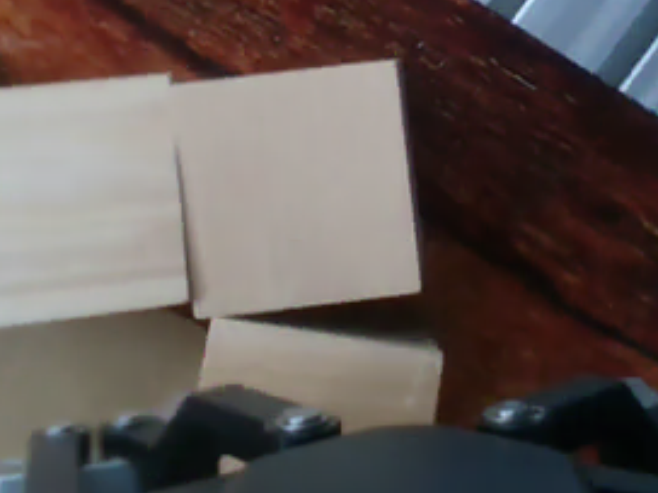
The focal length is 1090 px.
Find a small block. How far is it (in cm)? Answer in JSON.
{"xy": [49, 153], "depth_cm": 27.4}
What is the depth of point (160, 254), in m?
0.275
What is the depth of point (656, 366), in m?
0.339
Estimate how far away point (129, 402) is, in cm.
33.0
